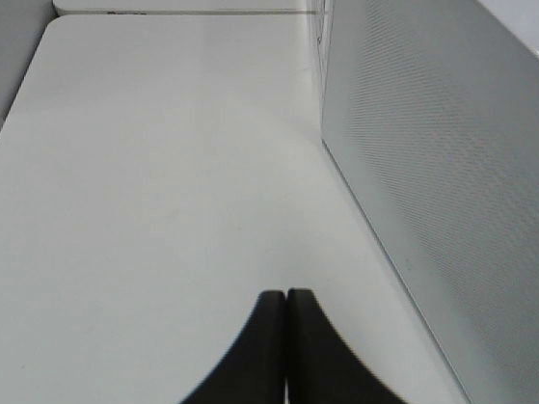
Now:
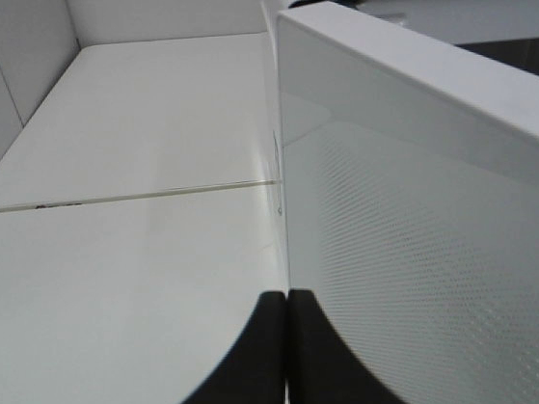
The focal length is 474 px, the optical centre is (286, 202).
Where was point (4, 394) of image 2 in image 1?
[110, 156]
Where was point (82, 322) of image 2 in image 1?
[160, 113]
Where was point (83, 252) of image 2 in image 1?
[153, 57]
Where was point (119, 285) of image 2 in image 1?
[185, 88]
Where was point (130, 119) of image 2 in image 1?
out of view
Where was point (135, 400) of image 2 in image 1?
[205, 169]
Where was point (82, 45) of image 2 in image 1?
out of view
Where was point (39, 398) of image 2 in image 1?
[136, 161]
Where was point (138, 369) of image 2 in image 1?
[205, 150]
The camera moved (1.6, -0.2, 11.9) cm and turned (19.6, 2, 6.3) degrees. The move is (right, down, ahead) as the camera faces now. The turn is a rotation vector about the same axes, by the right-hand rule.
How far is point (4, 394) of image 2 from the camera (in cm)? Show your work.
Same point in image 1: (110, 156)
Lens distortion: small
Corrected for the turn = (110, 156) rotated by (-19.6, -2, -6.3) degrees = (90, 343)
Disparity in x = 90 − 4 = 86 px
Pixels from centre = 90 − 286 = -196 px
Depth = (focal length × move right − pixels from centre × move ahead) / disparity = (474 × 1.6 − (-196) × 11.9) / 86 = (758.4 − (-2332.4)) / 86 = 3090.8 / 86 = 35.9 cm
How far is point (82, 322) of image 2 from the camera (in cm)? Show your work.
Same point in image 1: (160, 113)
Lens distortion: small
Corrected for the turn = (160, 113) rotated by (-19.6, -2, -6.3) degrees = (142, 292)
Disparity in x = 142 − 82 = 60 px
Pixels from centre = 142 − 286 = -144 px
Depth = (focal length × move right − pixels from centre × move ahead) / disparity = (474 × 1.6 − (-144) × 11.9) / 60 = (758.4 − (-1713.6)) / 60 = 2472 / 60 = 41.2 cm
